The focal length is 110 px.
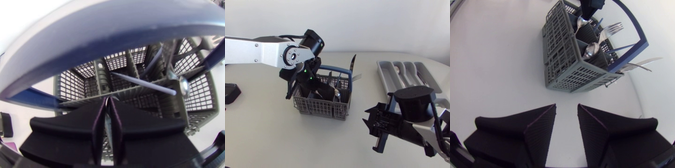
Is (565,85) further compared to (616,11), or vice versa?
(616,11)

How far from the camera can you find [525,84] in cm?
21.1

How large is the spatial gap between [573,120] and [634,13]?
79.2cm

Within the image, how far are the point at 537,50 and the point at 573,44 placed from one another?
132 mm

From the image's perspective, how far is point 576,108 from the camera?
260 mm

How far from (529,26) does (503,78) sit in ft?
0.622

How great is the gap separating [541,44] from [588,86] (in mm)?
173

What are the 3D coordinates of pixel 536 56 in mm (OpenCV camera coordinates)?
(-66, -67, 253)

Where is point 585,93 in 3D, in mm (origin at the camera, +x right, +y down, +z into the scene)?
(66, 29, 299)

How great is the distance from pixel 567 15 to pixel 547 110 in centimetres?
18.9

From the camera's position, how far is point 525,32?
0.263 metres

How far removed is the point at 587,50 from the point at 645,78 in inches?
22.93

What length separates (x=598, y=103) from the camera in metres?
0.315

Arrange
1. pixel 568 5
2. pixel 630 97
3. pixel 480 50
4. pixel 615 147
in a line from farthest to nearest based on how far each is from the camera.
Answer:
pixel 630 97, pixel 568 5, pixel 480 50, pixel 615 147

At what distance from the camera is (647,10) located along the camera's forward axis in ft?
1.342

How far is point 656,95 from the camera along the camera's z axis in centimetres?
47.0

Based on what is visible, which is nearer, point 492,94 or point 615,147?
point 615,147

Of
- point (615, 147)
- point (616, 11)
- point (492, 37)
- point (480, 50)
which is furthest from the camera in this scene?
point (616, 11)

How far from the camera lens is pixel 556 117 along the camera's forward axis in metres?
0.220

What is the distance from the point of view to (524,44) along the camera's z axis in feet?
0.807

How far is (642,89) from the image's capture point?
0.551 m

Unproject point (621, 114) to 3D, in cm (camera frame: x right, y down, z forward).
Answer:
(23.5, 12.7, 37.1)

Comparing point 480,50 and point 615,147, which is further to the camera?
point 480,50
